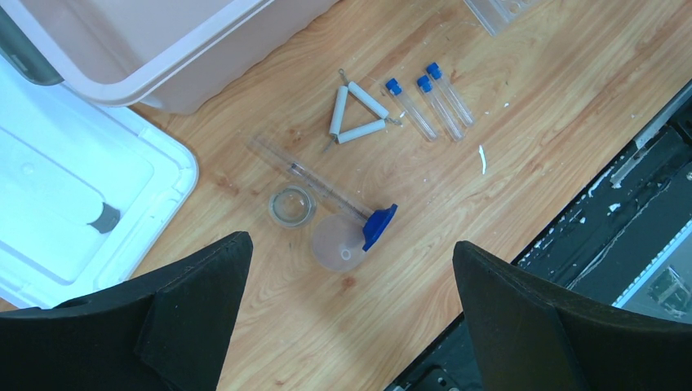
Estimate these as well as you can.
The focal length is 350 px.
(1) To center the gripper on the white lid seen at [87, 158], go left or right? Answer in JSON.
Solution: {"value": "left"}
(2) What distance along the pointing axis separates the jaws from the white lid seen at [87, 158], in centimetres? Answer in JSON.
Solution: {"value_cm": 17.8}
